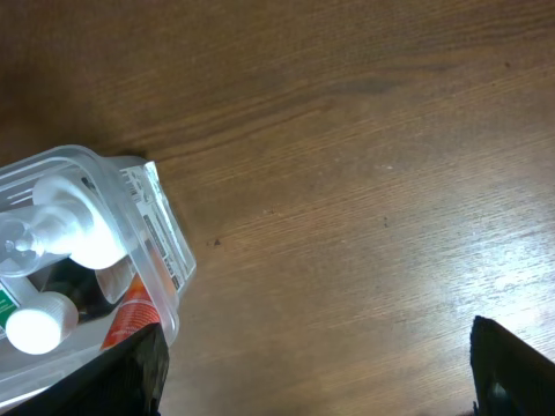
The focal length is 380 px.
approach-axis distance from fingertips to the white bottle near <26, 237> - 7 cm
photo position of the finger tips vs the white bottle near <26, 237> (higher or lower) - lower
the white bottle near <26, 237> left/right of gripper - left
